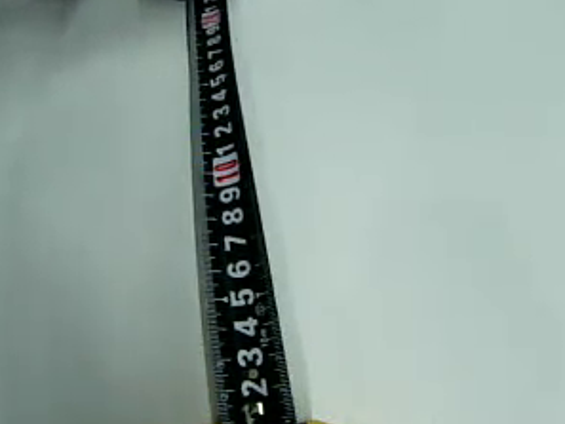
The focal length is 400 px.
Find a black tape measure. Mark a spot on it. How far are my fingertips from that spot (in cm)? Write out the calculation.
Where the fingertips would meet: at (277, 409), depth ~ 12.5 cm
Black tape measure: at (253, 405), depth ~ 10.9 cm
Ahead = object depth - fingertip depth = 10.9 - 12.5 = -1.6 cm
Right of the fingertips ~ -0.7 cm
Down from the fingertips ~ -0.9 cm
Distance = sqrt(ahead**2 + right**2 + down**2) = sqrt((-1.6)**2 + (-0.7)**2 + (-0.9)**2) = 2.0 cm
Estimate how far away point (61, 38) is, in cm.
19.5
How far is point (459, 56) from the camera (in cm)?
18.4
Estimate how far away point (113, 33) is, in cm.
19.4
